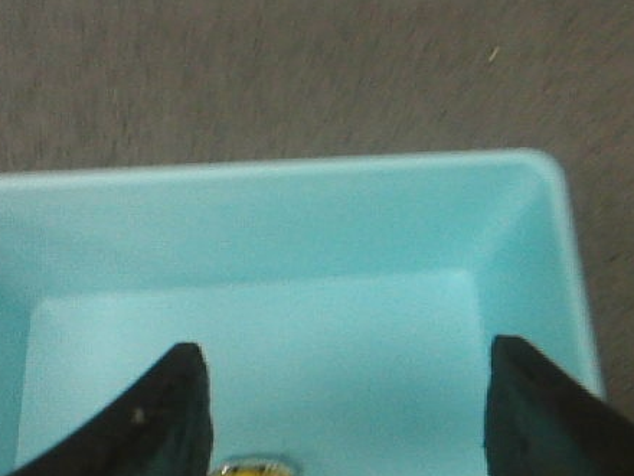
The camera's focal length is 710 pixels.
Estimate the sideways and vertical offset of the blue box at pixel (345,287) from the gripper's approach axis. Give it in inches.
0.1 in to the right; 3.1 in down
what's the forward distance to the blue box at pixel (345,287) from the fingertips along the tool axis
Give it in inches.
8.5 in
